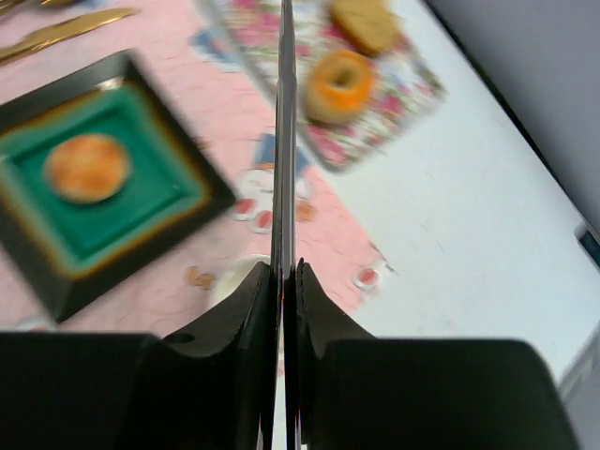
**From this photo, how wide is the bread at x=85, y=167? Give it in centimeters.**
About 8 cm across.

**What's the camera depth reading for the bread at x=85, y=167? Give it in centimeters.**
The bread at x=85, y=167 sits about 36 cm away.

